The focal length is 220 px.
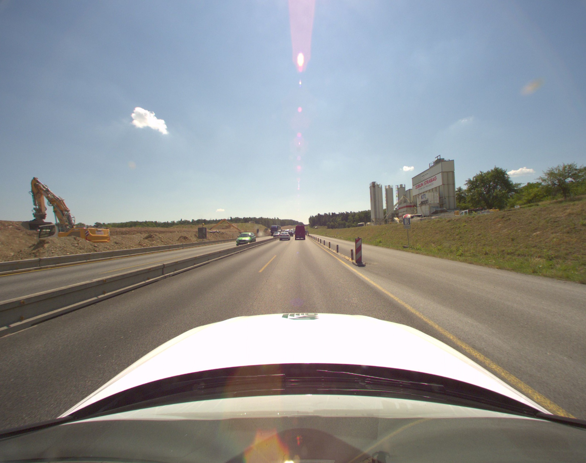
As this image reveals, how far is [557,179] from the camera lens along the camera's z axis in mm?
40496

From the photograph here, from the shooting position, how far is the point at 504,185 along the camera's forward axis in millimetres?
50255

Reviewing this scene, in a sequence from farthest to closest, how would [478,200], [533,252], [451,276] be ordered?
[478,200]
[533,252]
[451,276]

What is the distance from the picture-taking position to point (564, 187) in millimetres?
40504

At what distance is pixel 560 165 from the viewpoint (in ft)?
134

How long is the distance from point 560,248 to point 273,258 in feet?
45.5

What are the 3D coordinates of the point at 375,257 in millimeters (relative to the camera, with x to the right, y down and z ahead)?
(4545, 1546, 12638)

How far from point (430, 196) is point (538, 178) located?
59.5 ft

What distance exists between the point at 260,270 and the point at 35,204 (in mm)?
29792

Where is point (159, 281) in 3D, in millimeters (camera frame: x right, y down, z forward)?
(-4405, 1629, 7015)

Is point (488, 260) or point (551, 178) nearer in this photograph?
point (488, 260)

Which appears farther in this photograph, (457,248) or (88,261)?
(457,248)

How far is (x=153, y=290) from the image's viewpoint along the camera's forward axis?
6014mm

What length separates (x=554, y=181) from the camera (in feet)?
135

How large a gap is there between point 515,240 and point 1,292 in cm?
2176

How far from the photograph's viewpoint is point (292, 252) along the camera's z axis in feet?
52.3

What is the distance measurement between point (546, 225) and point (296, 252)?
14.6 metres

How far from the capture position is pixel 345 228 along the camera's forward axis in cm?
7251

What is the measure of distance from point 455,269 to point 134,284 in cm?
1079

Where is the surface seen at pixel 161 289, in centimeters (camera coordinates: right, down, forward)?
(-369, 159, 596)

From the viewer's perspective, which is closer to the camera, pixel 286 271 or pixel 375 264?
pixel 286 271

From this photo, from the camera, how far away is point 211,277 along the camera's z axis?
7.45m

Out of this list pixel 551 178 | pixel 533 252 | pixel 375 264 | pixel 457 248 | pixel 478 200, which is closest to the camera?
pixel 375 264
